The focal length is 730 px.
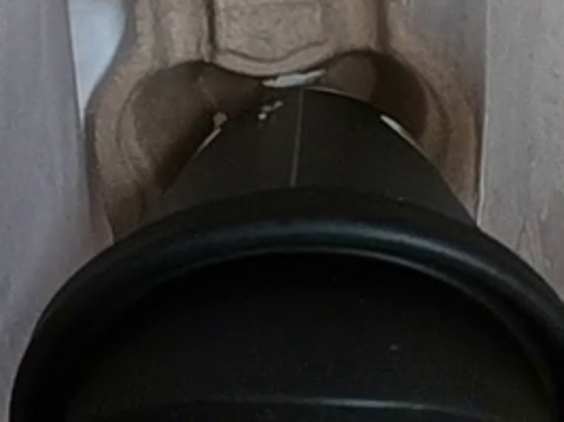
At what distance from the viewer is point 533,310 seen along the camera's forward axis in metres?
0.085

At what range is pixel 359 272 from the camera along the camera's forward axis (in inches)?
3.32

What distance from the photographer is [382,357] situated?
75mm

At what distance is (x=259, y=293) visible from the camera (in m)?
0.082

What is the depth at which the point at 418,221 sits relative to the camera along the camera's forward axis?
0.082m

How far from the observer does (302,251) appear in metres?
0.083

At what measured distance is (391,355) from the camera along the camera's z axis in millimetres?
76

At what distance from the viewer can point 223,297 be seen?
0.271 ft

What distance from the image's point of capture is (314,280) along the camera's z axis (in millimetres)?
84
